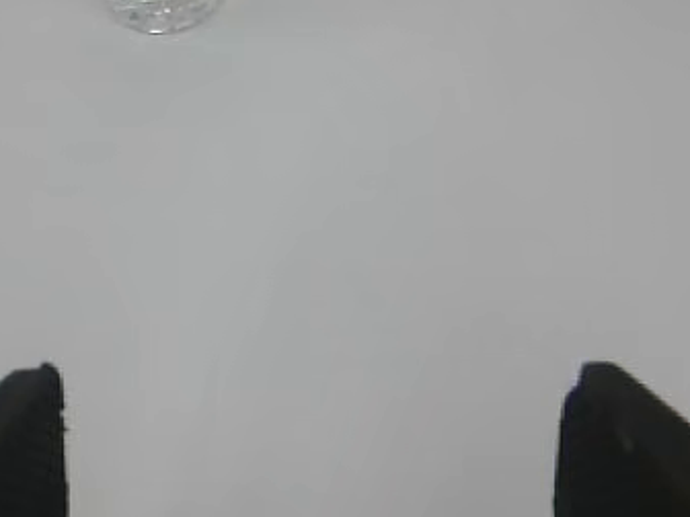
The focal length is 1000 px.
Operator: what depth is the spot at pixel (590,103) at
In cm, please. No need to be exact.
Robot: About 45 centimetres.
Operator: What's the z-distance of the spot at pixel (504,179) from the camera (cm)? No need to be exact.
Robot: About 43 centimetres.
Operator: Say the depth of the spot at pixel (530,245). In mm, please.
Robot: About 409 millimetres.
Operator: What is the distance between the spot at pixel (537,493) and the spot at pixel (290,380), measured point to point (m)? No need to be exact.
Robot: About 0.09 metres.
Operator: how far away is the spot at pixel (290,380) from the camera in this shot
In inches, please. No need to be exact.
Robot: About 15 inches.
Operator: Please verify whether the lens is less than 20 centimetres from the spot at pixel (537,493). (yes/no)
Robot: No.
